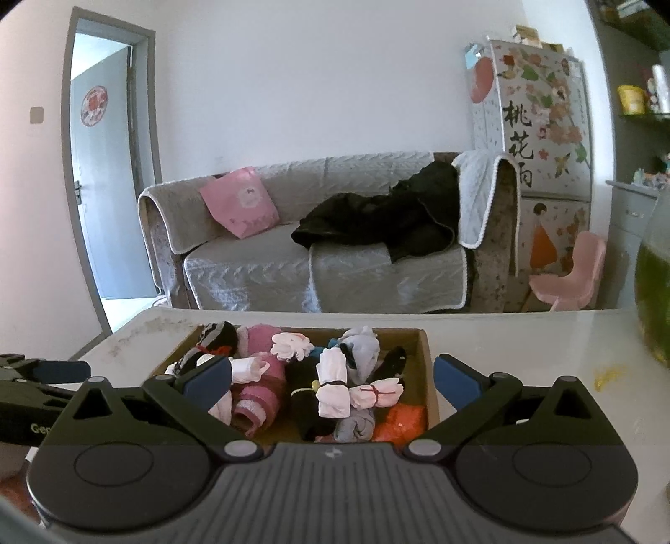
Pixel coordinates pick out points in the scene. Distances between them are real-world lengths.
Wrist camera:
What's the straight distance from pixel x=209, y=210 over to pixel x=183, y=314? Reply in plain English. -> Straight-line distance, pixel x=209, y=210 to pixel x=183, y=314: 997 mm.
In this picture, how far from the camera is pixel x=274, y=156? Reply in plain English. -> In this image, the depth of pixel x=274, y=156 is roughly 1674 mm.
Estimate the camera's range to pixel x=209, y=210. Reply in plain English. -> The camera is separated from pixel x=209, y=210 by 1434 mm.
camera to pixel x=337, y=198 distance pls
Reply in plain English. -> Measured from the camera, pixel x=337, y=198 is 1257 mm away.
Give me the depth of pixel x=183, y=314. Reply in plain English. -> In this image, the depth of pixel x=183, y=314 is roughly 588 mm.
